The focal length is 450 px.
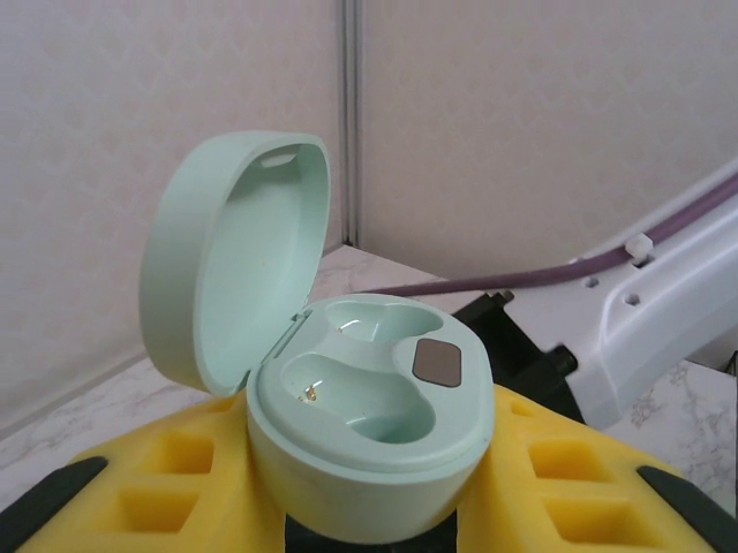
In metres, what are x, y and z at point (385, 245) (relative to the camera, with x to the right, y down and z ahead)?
(0.045, -0.067, 1.010)

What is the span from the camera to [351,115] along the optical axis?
90.3 cm

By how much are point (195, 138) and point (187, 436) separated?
0.652 m

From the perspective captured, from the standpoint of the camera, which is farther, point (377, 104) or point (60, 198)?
point (377, 104)

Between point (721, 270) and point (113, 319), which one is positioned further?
point (113, 319)

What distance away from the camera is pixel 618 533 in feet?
0.205

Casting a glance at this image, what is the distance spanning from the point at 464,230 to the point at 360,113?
31.4cm

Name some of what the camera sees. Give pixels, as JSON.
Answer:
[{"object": "mint green charging case", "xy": [369, 427]}]

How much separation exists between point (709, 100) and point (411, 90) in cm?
45.4

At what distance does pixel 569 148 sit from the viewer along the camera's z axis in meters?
0.712

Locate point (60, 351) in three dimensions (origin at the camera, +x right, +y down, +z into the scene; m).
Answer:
(-0.397, 0.099, 0.582)

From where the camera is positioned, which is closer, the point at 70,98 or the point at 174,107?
the point at 70,98

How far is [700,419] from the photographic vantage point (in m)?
0.564

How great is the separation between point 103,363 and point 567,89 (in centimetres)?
79.1

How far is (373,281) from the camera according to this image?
2.792 feet

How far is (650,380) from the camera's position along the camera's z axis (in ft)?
0.640

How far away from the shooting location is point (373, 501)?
2.65 inches

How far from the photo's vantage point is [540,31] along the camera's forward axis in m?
0.669
